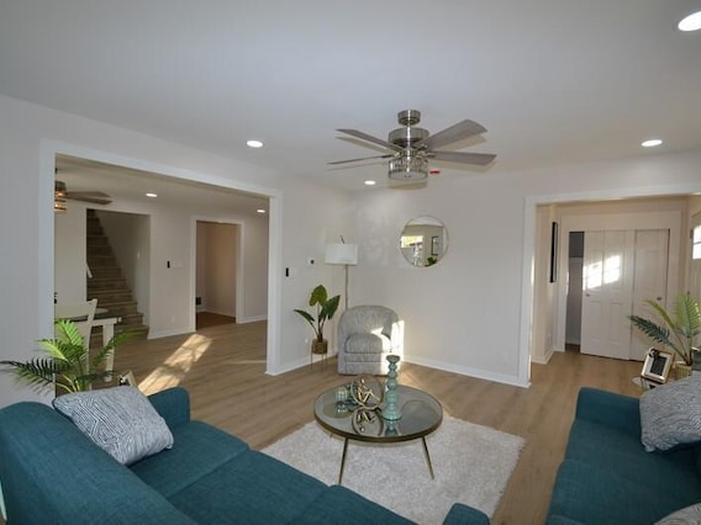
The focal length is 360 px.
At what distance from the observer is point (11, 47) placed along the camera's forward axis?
1906mm

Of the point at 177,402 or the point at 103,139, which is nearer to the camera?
the point at 177,402

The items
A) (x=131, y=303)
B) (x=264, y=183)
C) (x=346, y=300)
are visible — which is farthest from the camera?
(x=131, y=303)

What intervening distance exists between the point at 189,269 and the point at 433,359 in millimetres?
4850

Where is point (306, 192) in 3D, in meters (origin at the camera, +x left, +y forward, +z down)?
(0.58, 4.92, -0.94)

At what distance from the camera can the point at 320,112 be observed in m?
2.60

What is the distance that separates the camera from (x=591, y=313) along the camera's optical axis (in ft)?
18.2

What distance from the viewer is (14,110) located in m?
2.56

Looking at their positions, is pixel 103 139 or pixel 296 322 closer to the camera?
pixel 103 139

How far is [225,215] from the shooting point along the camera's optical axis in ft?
24.7

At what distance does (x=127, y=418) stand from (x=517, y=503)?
2.22m

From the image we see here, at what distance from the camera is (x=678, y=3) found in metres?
1.38

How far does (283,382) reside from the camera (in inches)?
167

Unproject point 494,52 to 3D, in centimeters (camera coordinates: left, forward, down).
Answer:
(-71, 177, -104)

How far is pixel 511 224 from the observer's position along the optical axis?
167 inches

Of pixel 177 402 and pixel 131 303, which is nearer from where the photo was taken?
pixel 177 402

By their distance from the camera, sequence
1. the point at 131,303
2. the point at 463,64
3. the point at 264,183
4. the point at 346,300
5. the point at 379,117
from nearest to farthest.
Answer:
the point at 463,64
the point at 379,117
the point at 264,183
the point at 346,300
the point at 131,303

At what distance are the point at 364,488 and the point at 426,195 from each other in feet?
12.0

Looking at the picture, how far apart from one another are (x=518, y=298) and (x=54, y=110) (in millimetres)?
4640

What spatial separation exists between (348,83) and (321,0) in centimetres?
69

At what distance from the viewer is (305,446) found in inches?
110

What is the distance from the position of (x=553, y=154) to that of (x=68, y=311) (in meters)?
5.10

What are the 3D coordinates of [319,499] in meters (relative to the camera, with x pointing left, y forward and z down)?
(0.13, 1.53, 1.00)
